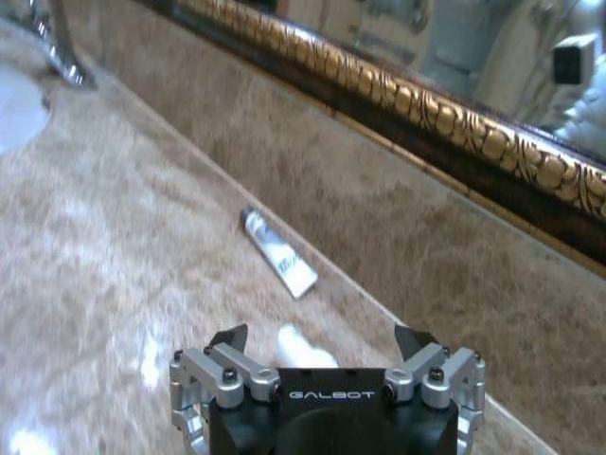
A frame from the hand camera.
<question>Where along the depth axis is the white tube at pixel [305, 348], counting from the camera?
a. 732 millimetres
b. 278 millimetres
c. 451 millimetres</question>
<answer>b</answer>
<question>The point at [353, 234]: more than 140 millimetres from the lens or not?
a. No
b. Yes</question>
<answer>b</answer>
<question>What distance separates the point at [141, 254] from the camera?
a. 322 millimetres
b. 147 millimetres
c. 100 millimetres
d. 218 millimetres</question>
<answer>a</answer>
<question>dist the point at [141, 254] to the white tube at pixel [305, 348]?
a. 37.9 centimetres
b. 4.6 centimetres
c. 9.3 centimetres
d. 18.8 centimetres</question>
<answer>d</answer>
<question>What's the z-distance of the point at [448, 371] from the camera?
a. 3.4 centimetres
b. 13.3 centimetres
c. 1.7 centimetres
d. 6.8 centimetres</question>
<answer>b</answer>
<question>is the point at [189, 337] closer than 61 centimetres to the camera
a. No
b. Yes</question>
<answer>b</answer>
